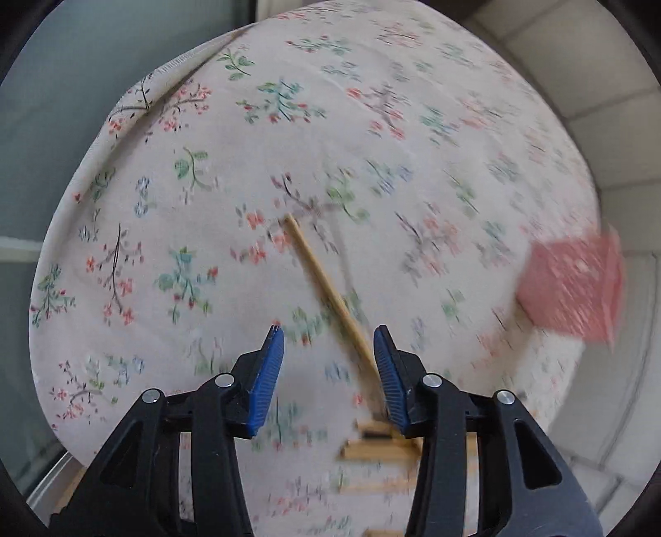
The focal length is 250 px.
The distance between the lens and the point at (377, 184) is 6.5 inches.
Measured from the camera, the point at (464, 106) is 7.3 inches away.
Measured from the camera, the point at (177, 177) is 5.3 inches away.
